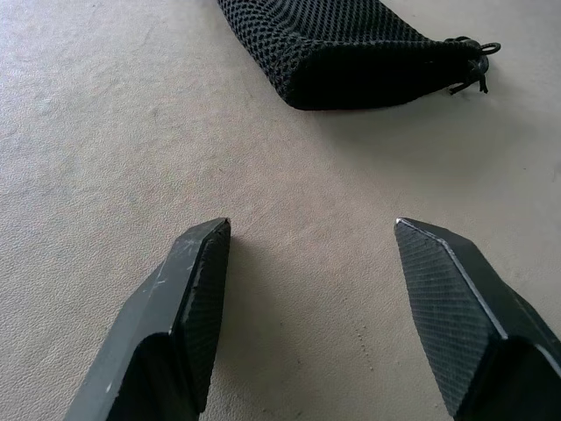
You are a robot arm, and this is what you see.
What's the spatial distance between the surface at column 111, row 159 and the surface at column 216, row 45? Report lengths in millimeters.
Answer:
I get 74 mm.
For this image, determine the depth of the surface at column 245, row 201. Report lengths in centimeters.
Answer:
Close to 11.1 cm.
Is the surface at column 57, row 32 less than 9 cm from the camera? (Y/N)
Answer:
N
